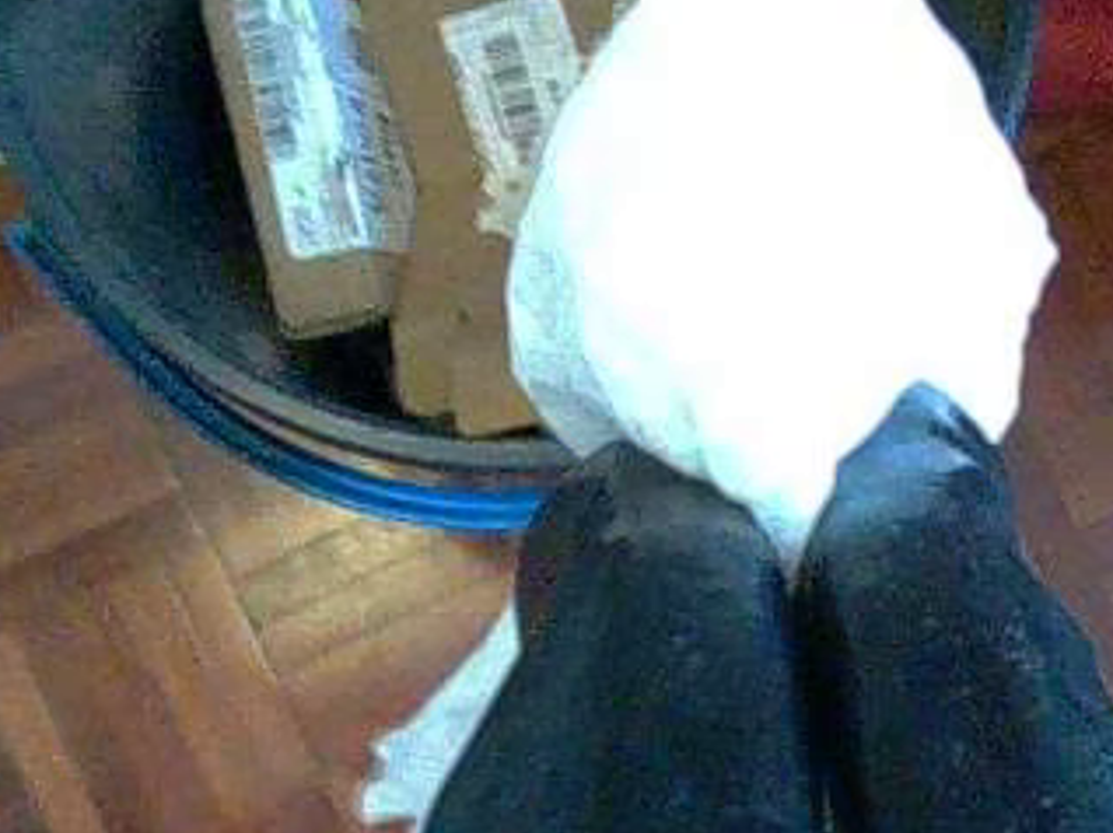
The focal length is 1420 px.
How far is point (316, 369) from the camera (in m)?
0.521
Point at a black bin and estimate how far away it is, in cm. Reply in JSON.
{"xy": [134, 341], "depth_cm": 42.5}
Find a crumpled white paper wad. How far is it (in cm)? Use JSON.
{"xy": [778, 236], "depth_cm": 8.1}
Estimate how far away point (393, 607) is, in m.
0.679
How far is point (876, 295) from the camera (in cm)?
8.2
